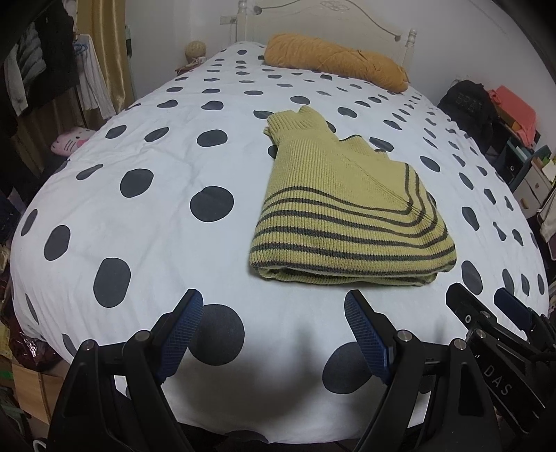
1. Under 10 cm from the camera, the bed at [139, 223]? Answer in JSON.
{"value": false}
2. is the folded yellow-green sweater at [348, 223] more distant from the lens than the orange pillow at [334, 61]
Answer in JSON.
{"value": false}
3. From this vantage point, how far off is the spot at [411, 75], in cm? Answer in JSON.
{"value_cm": 123}
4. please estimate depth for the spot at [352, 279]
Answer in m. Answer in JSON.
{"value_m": 0.23}
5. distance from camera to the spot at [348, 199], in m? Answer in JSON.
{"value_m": 0.23}
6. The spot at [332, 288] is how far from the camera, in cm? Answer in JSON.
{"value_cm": 23}
